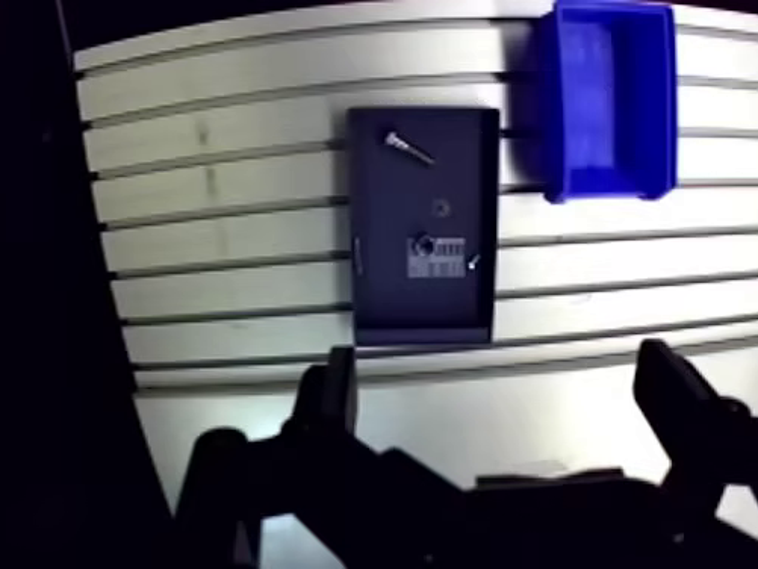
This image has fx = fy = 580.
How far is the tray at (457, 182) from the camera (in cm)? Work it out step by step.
Real size ≈ 20.9 cm
Edges: (419, 106), (419, 344)
Size in pixels = 344 - 106 = 238 px
Depth = focal length · real size / size in pixels = 580 · 20.9 / 238 = 50.9 cm
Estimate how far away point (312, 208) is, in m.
0.512
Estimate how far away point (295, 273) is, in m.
0.530
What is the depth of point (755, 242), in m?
0.526
